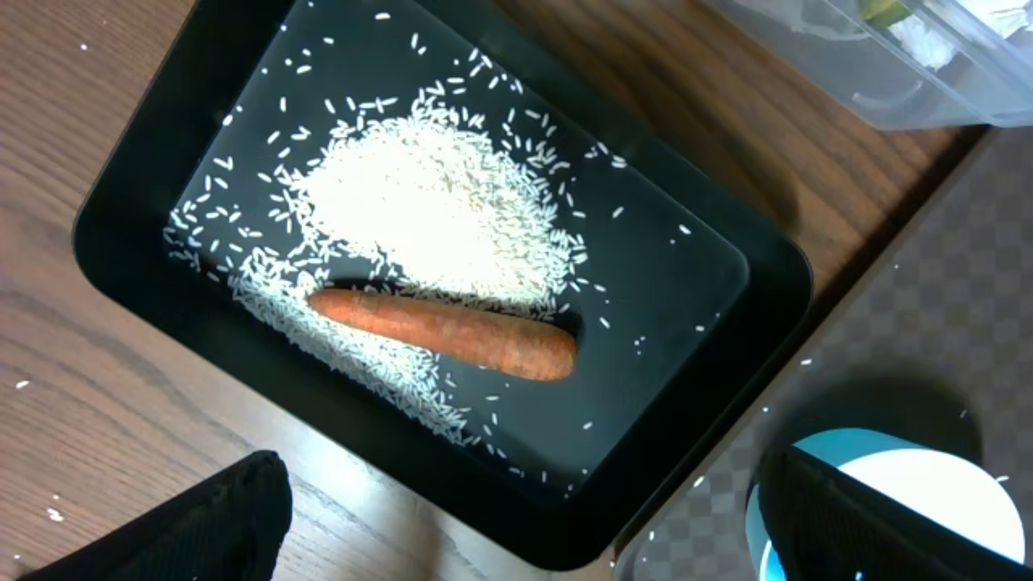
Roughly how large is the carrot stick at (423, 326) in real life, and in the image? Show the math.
True span ≈ 13.0 cm
Edge pixels: (308, 302), (575, 359)
Apparent span = √((575 - 308)² + (359 - 302)²) = 273 px
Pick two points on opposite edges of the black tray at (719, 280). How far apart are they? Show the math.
True span ≈ 19.1 cm
Edge pixels: (327, 433), (561, 67)
Apparent span = √((561 - 327)² + (433 - 67)²) = 434 px
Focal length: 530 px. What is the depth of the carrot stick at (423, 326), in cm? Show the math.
Depth = focal length · true span / apparent span = 530 · 13.0 / 273 = 25.2 cm
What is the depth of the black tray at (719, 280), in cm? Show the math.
Depth = focal length · true span / apparent span = 530 · 19.1 / 434 = 23.3 cm
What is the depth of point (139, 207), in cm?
23.2
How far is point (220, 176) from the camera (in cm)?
24.6
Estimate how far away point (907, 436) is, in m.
0.274
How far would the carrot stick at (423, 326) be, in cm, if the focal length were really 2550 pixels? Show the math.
Depth = focal length · true span / apparent span = 2550 · 13.0 / 273 = 121.4 cm
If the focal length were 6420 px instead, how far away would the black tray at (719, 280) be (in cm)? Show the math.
Depth = focal length · true span / apparent span = 6420 · 19.1 / 434 = 282.5 cm
